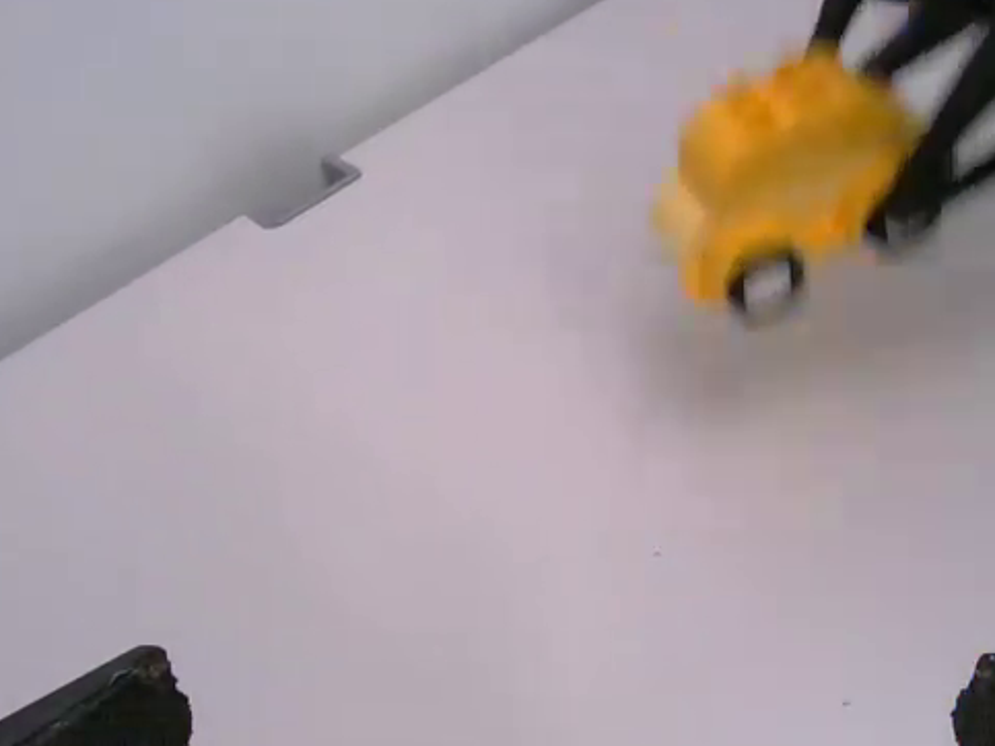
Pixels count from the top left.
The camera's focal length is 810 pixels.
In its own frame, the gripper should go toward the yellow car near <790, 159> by 6.6cm right and 3.4cm up.
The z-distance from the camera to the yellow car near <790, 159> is 23.4cm.
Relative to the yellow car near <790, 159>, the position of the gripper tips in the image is lower.
